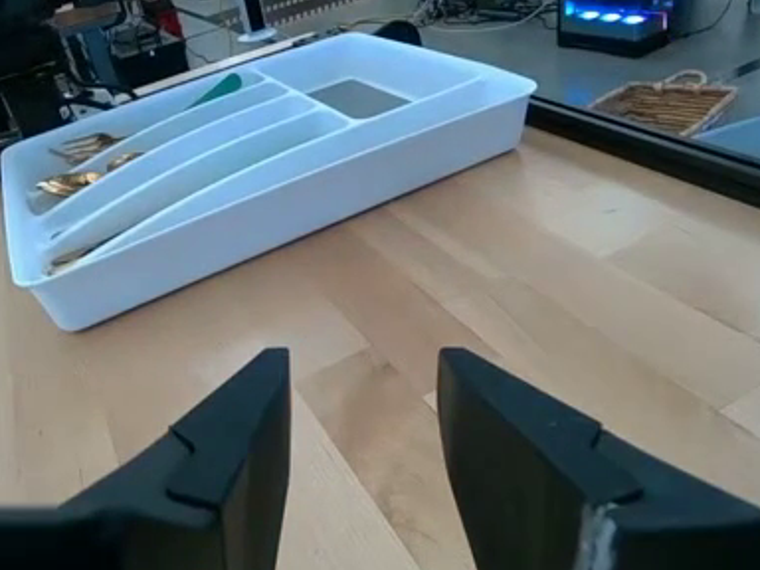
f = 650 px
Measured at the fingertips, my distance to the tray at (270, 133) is 43.9cm.
